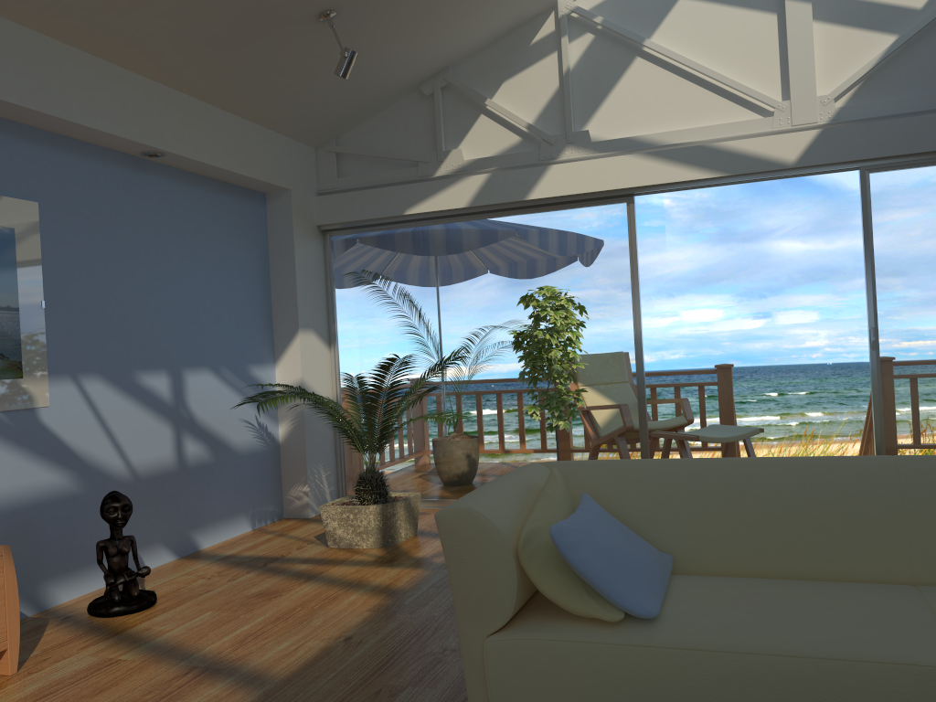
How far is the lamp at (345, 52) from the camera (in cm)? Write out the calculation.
Edges: (328, 9), (347, 79)
Actual size ≈ 38.3 cm
Apparent size = √((347 − 328)² + (79 − 9)²) = 73 px
Focal length ≈ 810 px
Distance from the camera = focal length × actual size ÷ apparent size = 810 × 38.3 ÷ 73 = 425.0 cm
